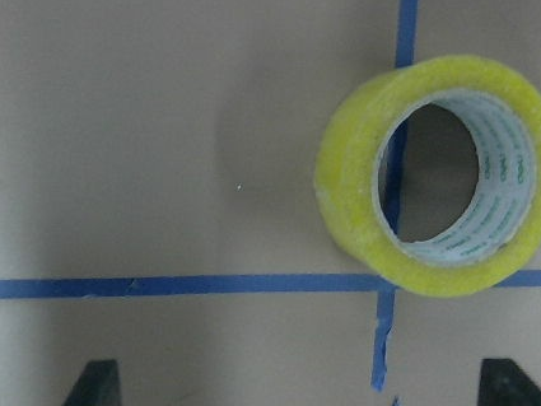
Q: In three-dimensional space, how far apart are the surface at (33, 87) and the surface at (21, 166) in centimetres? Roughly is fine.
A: 4 cm
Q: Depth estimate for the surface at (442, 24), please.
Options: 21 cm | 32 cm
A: 32 cm
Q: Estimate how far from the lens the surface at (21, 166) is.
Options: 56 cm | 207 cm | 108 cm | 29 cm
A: 29 cm
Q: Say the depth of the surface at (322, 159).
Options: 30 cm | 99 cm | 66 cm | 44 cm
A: 30 cm
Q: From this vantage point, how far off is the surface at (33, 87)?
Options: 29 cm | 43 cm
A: 29 cm
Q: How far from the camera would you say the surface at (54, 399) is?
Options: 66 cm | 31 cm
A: 31 cm
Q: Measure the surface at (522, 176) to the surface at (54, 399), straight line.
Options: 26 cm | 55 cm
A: 26 cm
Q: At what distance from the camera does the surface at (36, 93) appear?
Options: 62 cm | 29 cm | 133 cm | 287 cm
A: 29 cm
